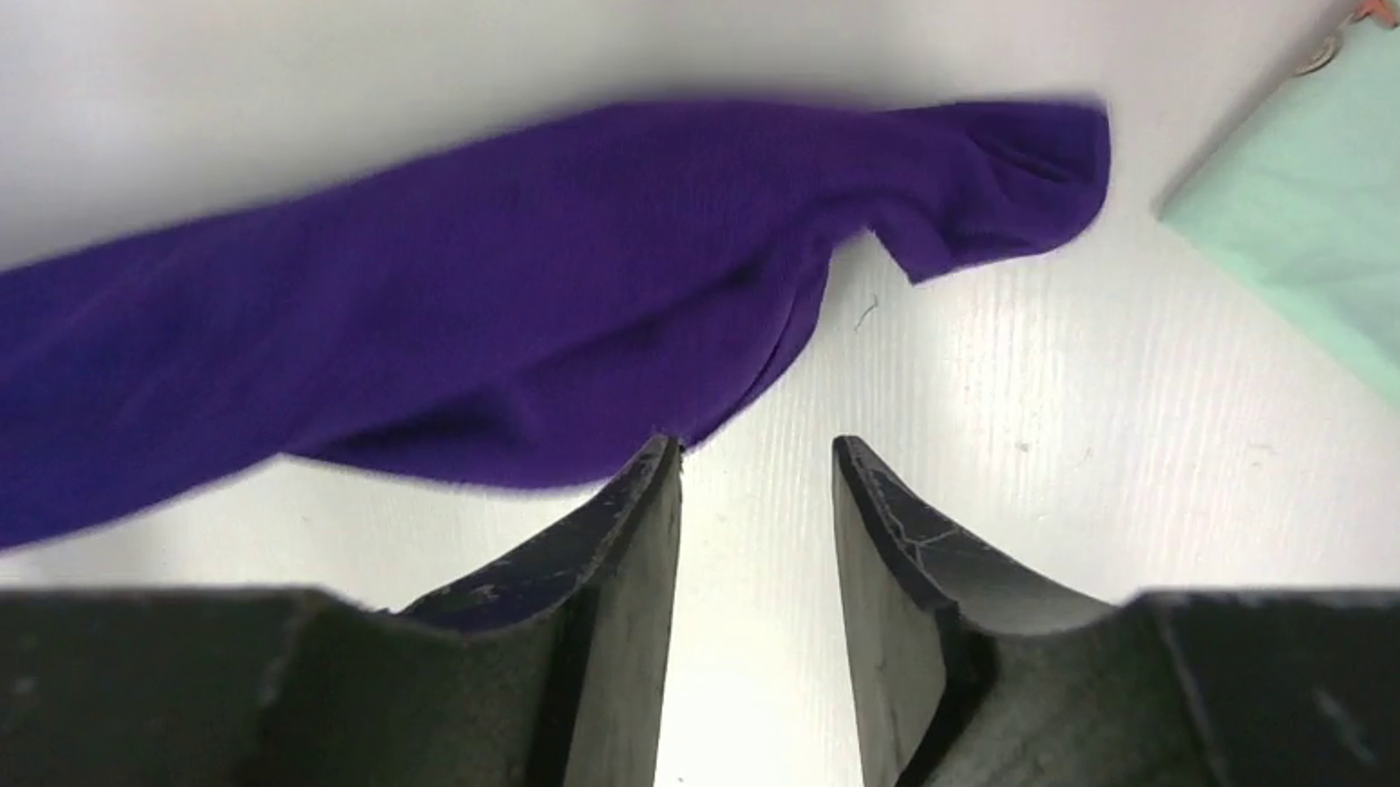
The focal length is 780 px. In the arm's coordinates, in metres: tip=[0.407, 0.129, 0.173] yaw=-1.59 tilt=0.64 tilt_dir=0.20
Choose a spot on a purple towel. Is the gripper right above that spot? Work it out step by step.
Purple towel: pixel (529, 301)
Going straight down, the gripper lands at: (823, 296)
Error right in the picture ~ -0.112 m
Error up in the picture ~ -0.001 m
Picture right, in the arm's axes = (cos(yaw), sin(yaw)) = (cos(-1.59), sin(-1.59)) = (-0.019, -1.000)
Picture up, in the arm's axes = (-sin(yaw), cos(yaw)) = (1.000, -0.019)
Move = error right * picture right + error up * picture up = -0.112 * (-0.019, -1.000) + (-0.001) * (1.000, -0.019) = (0.001, 0.112) m
Goal = tip + move = (0.407, 0.129) + (0.001, 0.112) = (0.408, 0.241) m
Distance to move = sqrt(0.001**2 + 0.112**2) = 0.112 m
Lined up (within 0.02 m)? 0.112 >= 0.02, so no
